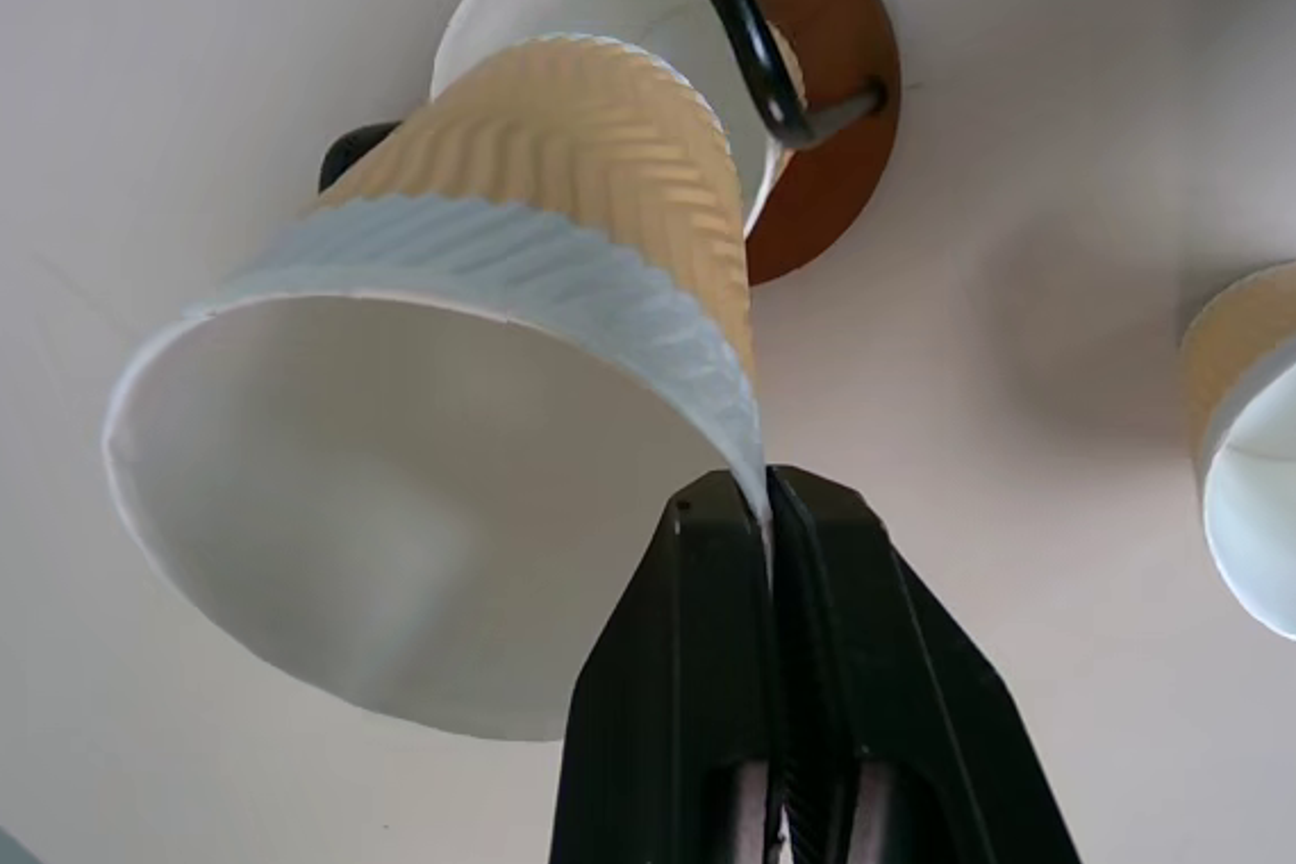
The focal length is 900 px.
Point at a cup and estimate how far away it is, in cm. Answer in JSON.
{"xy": [1281, 355], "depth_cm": 18.7}
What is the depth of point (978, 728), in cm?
6.3
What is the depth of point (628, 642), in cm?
6.9
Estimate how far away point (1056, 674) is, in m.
0.295
